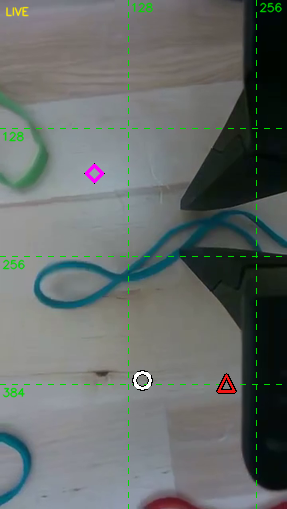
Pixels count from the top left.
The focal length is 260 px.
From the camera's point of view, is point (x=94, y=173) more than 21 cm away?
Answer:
no
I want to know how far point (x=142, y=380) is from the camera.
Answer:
I'd say 10.9 cm.
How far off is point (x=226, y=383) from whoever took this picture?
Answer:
10.9 cm.
